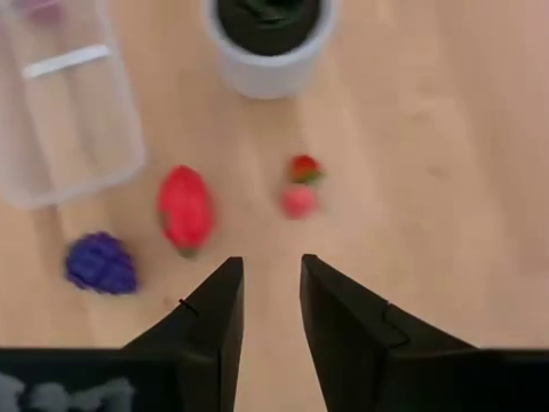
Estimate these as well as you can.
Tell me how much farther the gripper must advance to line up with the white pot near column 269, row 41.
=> around 7.6 inches
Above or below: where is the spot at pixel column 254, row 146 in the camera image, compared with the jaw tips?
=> above
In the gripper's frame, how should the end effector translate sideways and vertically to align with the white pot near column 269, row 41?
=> 0.5 inches to the right; 2.9 inches up
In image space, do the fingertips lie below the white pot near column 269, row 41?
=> yes
